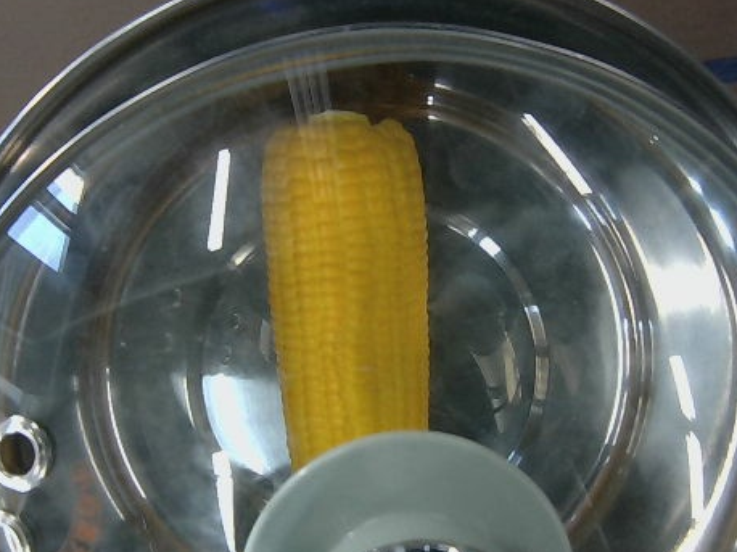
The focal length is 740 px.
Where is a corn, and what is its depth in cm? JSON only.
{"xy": [343, 189], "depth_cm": 21.5}
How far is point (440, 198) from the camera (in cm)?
26.7
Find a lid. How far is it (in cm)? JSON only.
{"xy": [639, 333], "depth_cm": 26.0}
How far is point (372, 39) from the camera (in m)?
0.17
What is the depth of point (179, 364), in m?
0.24
